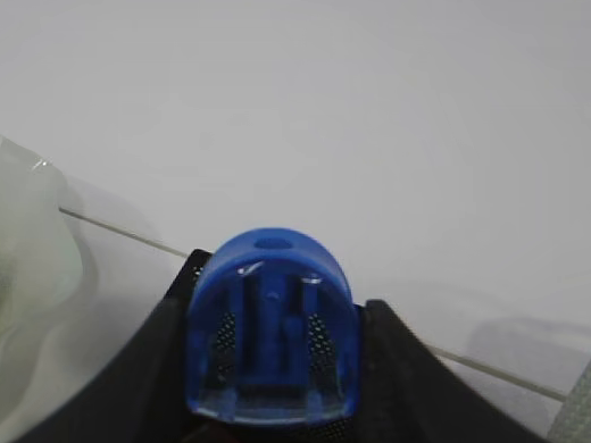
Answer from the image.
more remote of the spot at pixel (172, 201) and the spot at pixel (360, 390) ... the spot at pixel (172, 201)
range to the spot at pixel (467, 264) ... 36 cm
sensor-to-spot at pixel (318, 349) distance ... 11 cm
the spot at pixel (361, 389) distance from lens ... 11 cm
camera range to the spot at pixel (380, 425) ... 10 cm
the spot at pixel (546, 268) depth from viewpoint ... 36 cm
estimated 3D distance, the spot at pixel (172, 201) to the spot at pixel (360, 390) ... 27 cm
